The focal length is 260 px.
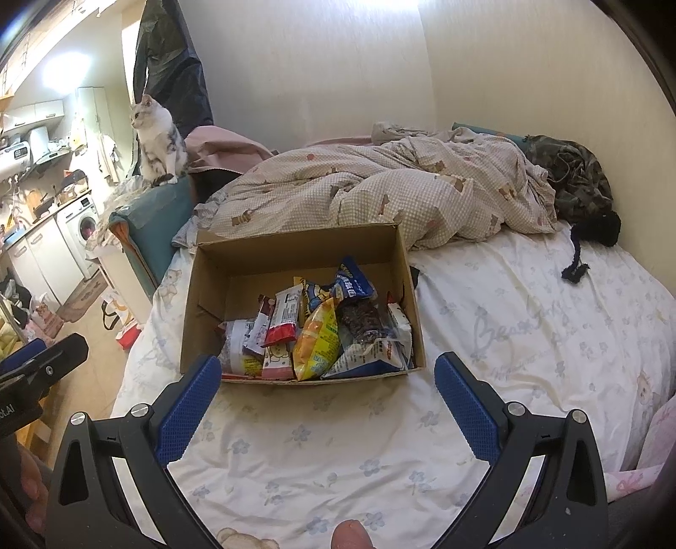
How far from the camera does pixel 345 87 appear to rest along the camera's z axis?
4.374 ft

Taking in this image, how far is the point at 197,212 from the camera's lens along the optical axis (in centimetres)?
81.2

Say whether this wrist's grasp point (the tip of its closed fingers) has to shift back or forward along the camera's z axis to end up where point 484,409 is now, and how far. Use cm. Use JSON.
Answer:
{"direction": "back", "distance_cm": 6.3}

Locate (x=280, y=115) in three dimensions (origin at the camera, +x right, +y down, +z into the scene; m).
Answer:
(-0.301, -1.061, 1.412)

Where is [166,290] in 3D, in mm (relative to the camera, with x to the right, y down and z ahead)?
(-396, 24, 554)

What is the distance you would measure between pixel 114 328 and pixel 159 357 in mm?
1120

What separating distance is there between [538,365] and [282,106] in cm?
176.2

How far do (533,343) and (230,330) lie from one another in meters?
0.434

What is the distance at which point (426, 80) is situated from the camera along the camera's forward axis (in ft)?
4.307

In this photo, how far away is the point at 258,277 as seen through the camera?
0.417m

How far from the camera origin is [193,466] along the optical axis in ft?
0.752

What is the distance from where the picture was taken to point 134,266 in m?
0.549

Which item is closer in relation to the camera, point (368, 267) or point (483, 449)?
point (483, 449)

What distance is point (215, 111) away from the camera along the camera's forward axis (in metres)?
1.325

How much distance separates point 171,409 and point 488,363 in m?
0.357

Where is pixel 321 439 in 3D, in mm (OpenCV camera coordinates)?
(-7, 184, 263)

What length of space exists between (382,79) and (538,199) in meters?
1.382

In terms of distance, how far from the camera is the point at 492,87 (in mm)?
860

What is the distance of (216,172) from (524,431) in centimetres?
108.6

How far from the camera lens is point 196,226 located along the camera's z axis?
2.532 ft

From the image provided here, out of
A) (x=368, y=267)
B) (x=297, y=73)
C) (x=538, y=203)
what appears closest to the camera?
(x=368, y=267)

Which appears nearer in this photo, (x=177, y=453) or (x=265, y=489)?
(x=177, y=453)

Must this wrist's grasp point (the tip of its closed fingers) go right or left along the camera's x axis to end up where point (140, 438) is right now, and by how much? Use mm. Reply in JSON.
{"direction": "left", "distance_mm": 56}

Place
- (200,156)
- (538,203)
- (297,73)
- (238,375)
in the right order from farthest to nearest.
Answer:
(297,73)
(200,156)
(538,203)
(238,375)

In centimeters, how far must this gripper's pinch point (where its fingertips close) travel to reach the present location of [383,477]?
19.8

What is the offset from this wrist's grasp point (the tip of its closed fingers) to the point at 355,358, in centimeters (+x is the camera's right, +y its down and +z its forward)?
(3.1, 5.2, 15.7)

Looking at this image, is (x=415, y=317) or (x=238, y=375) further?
(x=238, y=375)
